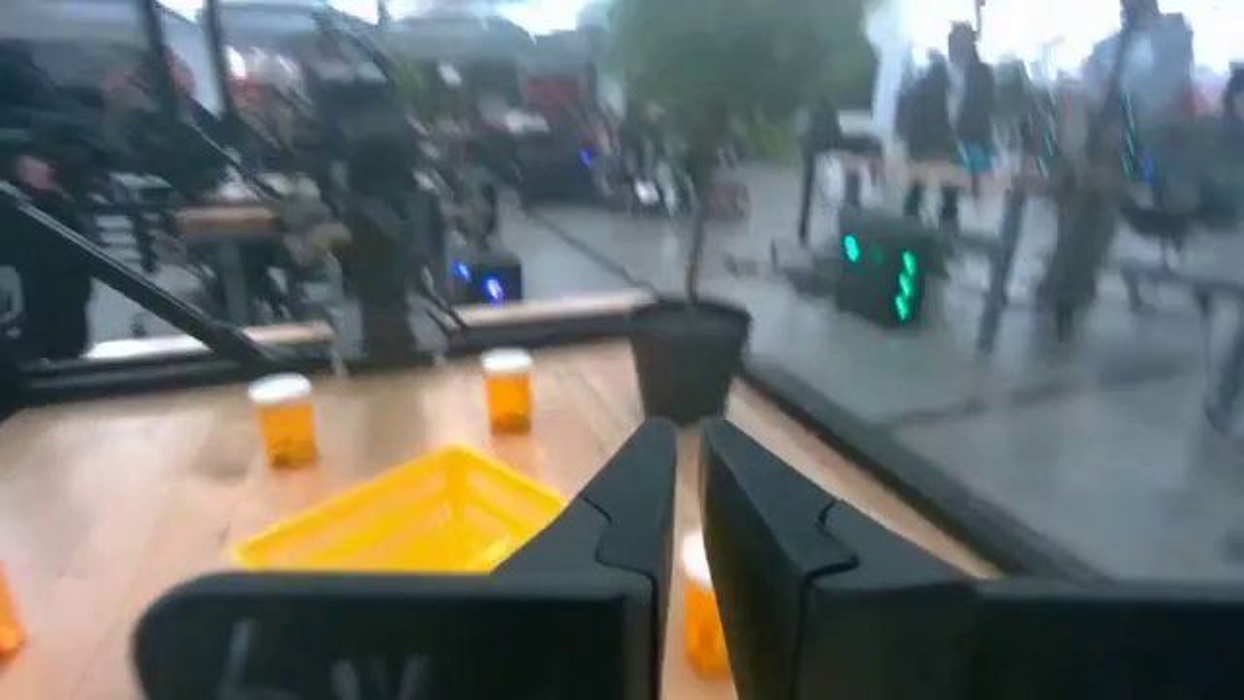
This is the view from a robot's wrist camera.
[request] Sliding the camera sideways to centre the white cap at (278, 389), which way should it move, left or right?
[reply] left
[request] Suppose you stand behind the camera facing the same way. Which shoulder, left or right, is the white cap at (278, 389) farther from?
[reply] right
